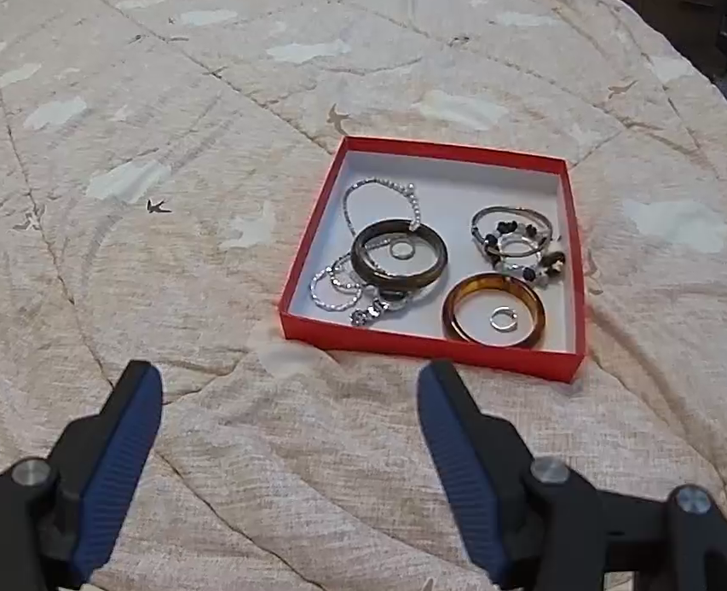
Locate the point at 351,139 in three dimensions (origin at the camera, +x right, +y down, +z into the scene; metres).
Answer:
(-0.009, -0.140, 0.460)

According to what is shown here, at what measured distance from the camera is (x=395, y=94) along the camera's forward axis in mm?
574

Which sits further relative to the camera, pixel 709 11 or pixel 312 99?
pixel 709 11

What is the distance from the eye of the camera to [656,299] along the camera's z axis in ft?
1.17

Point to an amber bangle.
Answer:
(494, 309)

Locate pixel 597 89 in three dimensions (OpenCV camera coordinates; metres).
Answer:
(0.295, -0.240, 0.561)

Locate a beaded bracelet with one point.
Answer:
(518, 241)

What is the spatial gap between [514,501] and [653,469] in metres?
0.27

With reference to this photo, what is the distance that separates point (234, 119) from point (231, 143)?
0.168 feet

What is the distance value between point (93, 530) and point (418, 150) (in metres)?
0.43

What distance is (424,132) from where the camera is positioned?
1.691 ft

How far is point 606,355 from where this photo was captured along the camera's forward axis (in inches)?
13.42

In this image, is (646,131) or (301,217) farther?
(646,131)

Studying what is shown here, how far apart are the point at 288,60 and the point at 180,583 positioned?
0.63 m

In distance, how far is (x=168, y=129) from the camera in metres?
0.55

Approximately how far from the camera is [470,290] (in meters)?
0.39

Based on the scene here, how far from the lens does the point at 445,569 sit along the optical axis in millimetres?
252

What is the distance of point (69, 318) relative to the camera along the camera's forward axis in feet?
1.26

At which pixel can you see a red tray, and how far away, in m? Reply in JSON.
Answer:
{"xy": [426, 338], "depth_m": 0.323}

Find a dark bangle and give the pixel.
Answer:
(400,253)
